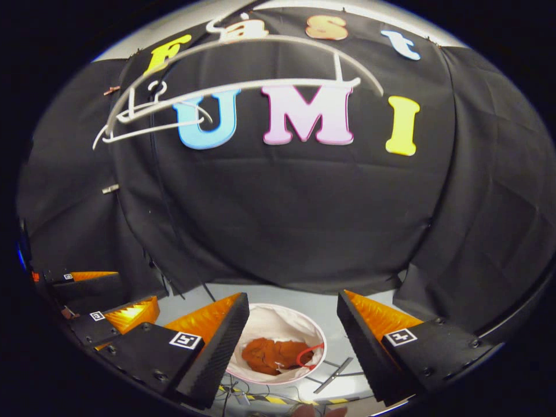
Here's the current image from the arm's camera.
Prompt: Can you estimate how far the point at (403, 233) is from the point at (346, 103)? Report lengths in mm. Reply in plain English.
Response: In the real scene, the point at (346, 103) and the point at (403, 233) are separated by 812 mm, point to point.

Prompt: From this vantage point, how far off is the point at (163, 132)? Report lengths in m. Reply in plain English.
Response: From where the picture was taken, the point at (163, 132) is about 0.678 m away.

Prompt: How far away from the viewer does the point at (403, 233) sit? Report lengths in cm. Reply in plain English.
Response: Looking through the camera, the point at (403, 233) is about 86.2 cm away.

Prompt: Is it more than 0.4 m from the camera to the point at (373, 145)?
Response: Yes

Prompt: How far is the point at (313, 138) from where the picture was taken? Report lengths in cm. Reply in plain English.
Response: The point at (313, 138) lies at roughly 68.0 cm from the camera.

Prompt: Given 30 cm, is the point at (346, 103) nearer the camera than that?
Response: No

